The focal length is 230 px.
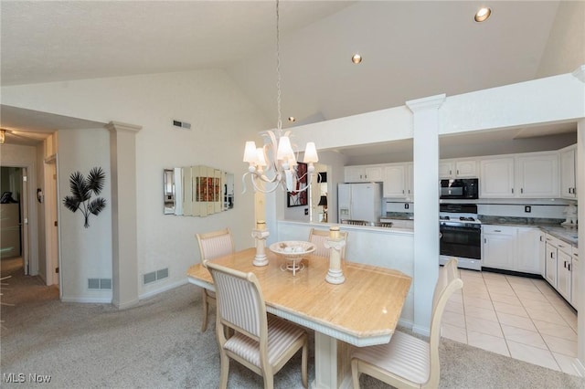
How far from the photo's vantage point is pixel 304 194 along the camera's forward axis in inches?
239

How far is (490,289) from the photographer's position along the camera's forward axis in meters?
3.40

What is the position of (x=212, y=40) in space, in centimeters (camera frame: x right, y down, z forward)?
(-88, -169, 253)

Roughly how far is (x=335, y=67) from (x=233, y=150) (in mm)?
2348

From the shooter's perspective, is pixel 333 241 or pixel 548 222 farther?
pixel 548 222

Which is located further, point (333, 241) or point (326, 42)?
point (326, 42)

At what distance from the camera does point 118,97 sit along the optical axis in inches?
116

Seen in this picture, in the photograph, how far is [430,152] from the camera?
2.28 meters

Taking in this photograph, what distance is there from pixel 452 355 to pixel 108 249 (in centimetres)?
414

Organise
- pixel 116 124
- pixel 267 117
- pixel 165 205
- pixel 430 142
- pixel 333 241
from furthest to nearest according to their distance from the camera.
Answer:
1. pixel 267 117
2. pixel 165 205
3. pixel 116 124
4. pixel 430 142
5. pixel 333 241

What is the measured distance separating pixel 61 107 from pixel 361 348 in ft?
12.1

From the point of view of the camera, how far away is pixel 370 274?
6.32ft

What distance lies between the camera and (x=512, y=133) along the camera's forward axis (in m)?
4.12

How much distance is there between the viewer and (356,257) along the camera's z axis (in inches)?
112

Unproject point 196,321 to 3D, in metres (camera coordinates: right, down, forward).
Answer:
(-1.08, 1.44, 2.61)

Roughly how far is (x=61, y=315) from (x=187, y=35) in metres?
3.50

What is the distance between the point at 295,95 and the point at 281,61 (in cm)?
73

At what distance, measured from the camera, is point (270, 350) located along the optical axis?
1.49 metres

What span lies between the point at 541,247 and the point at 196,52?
221 inches

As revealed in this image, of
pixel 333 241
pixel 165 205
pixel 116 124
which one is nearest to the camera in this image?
pixel 333 241

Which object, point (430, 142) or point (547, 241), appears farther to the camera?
point (547, 241)

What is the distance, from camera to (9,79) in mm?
2100

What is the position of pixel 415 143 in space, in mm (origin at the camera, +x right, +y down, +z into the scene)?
(1260, -520, 2367)
